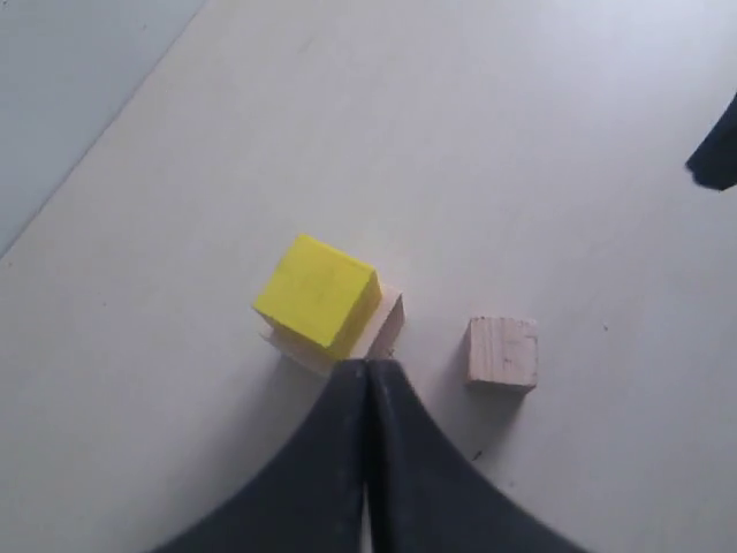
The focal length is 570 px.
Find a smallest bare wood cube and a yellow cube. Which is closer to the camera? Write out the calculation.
Smallest bare wood cube: pixel (502, 342), depth ~ 42.7 cm
Yellow cube: pixel (320, 296), depth ~ 35.9 cm
Compare the depths: 35.9 < 42.7
Answer: yellow cube
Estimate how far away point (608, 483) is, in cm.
43.0
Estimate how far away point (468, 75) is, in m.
0.576
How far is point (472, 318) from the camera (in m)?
0.438
